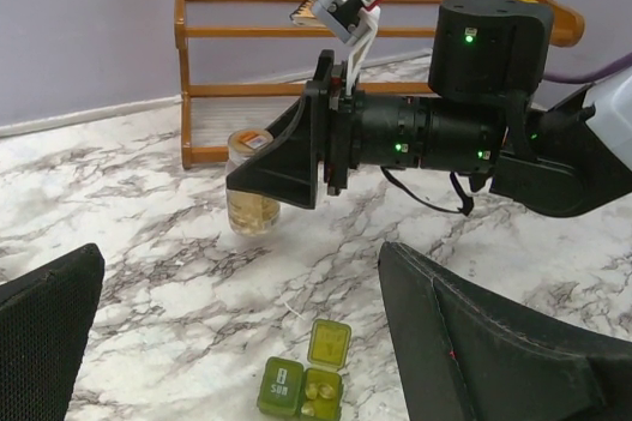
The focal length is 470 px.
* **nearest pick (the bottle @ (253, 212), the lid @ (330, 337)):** The lid
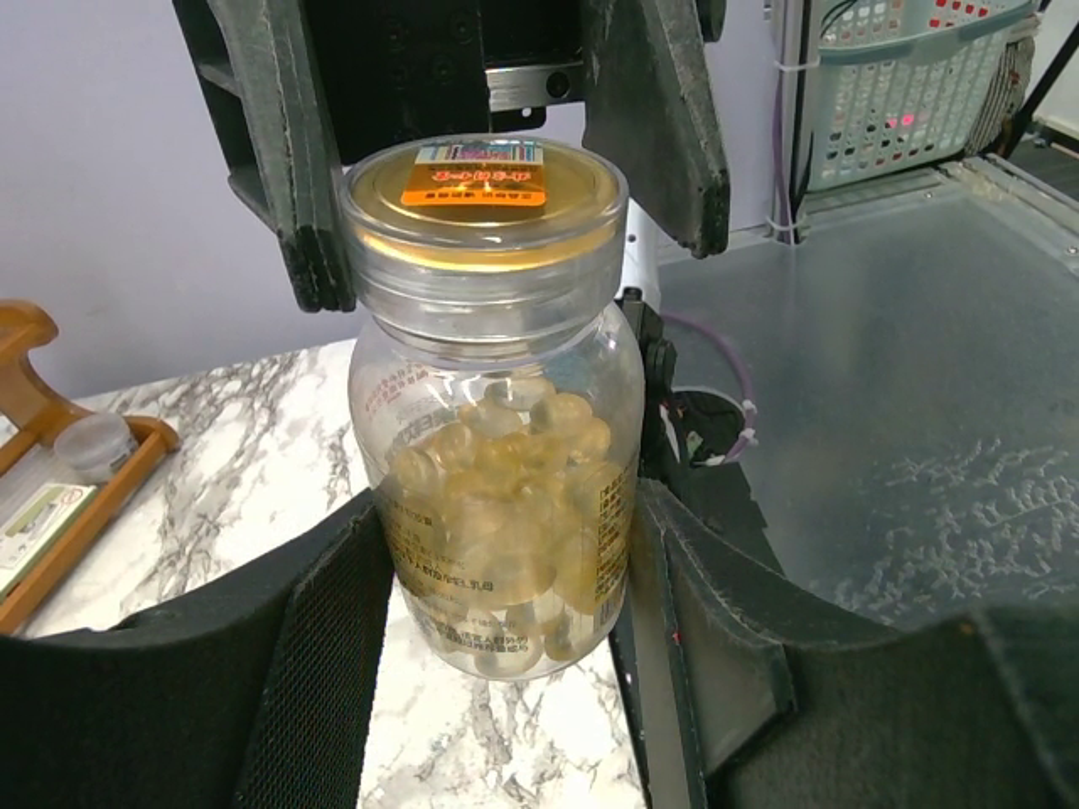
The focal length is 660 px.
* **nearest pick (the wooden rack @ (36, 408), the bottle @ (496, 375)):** The bottle
